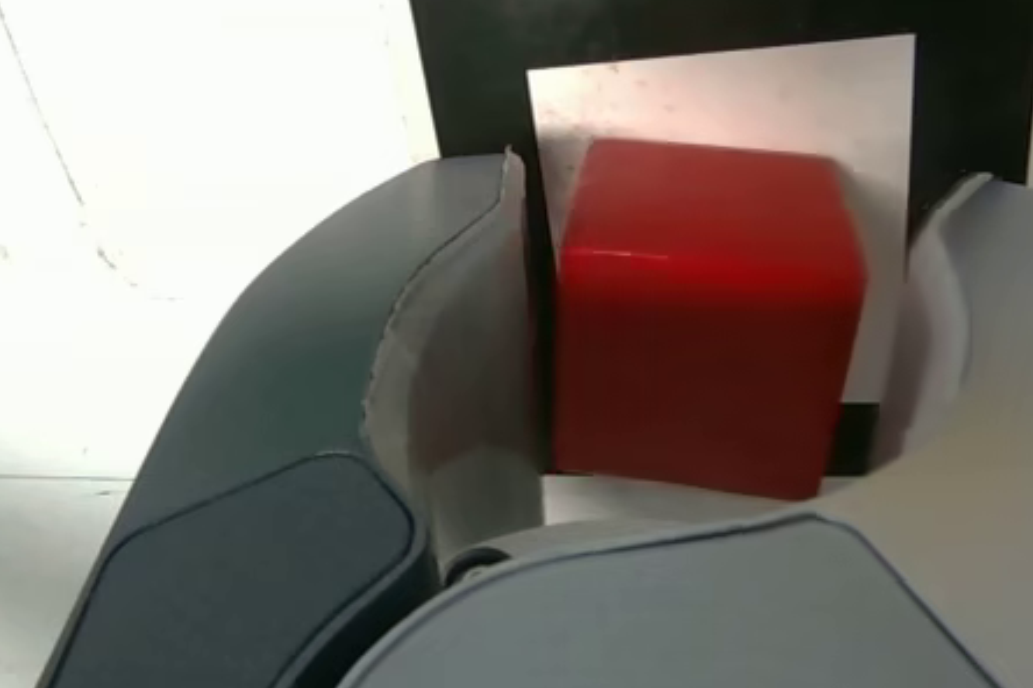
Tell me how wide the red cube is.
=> 3.9 centimetres.
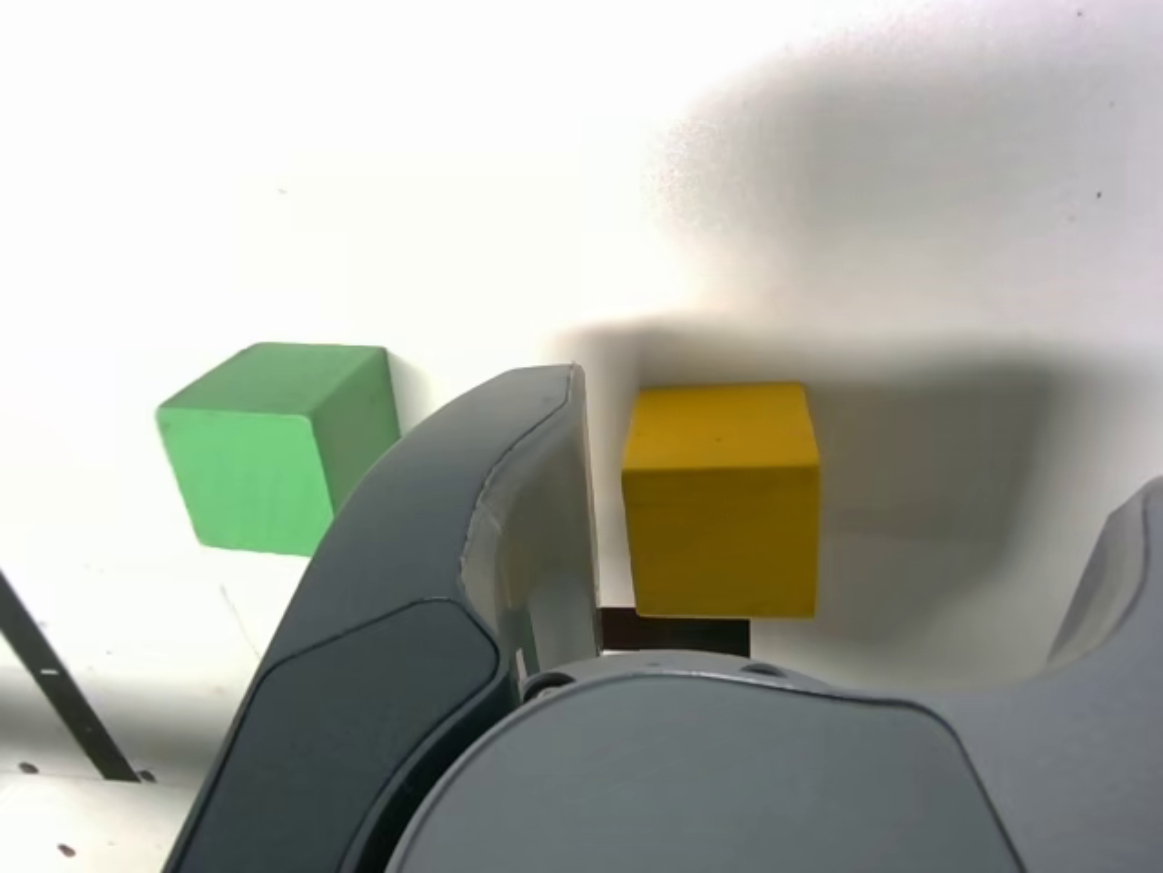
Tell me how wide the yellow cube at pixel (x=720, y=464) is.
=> 3.9 centimetres.
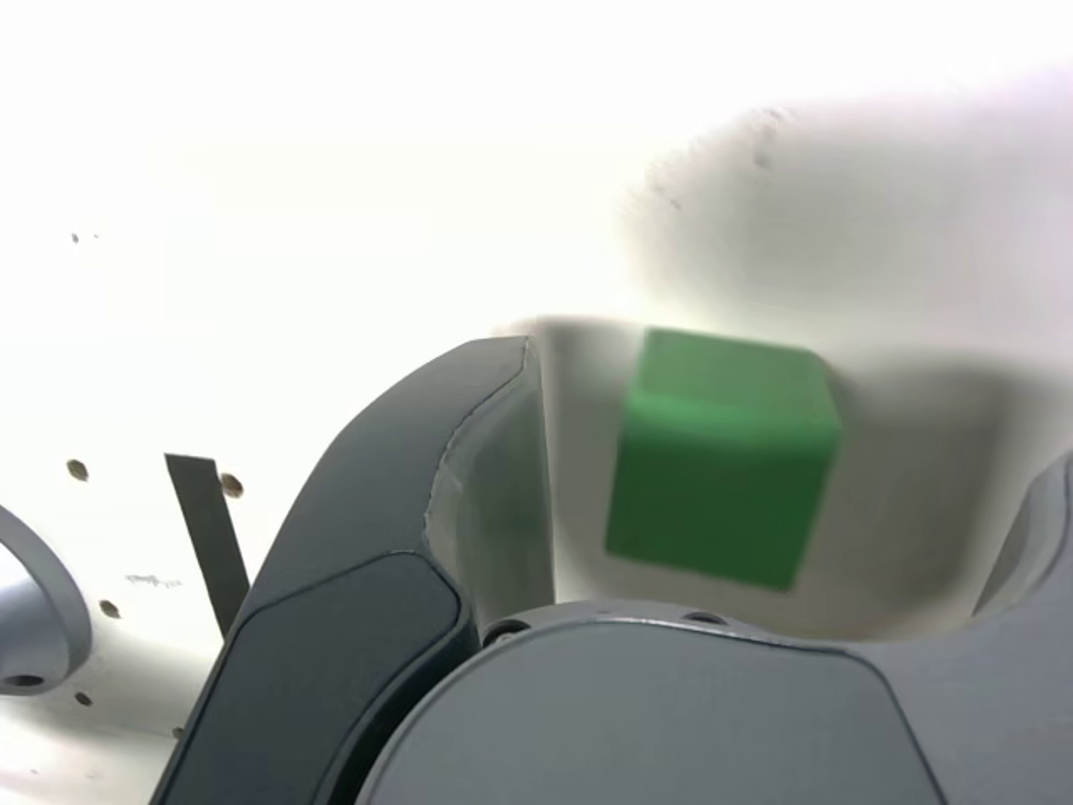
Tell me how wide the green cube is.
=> 3.9 centimetres.
